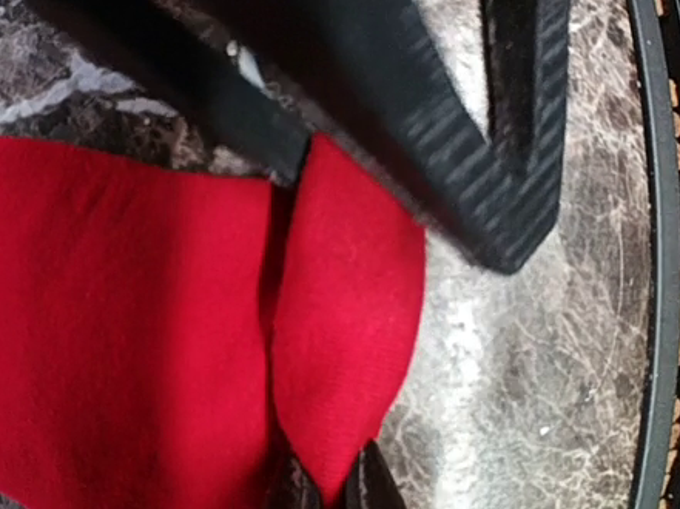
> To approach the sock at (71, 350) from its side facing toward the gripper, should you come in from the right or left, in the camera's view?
right
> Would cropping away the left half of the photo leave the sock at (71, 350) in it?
no
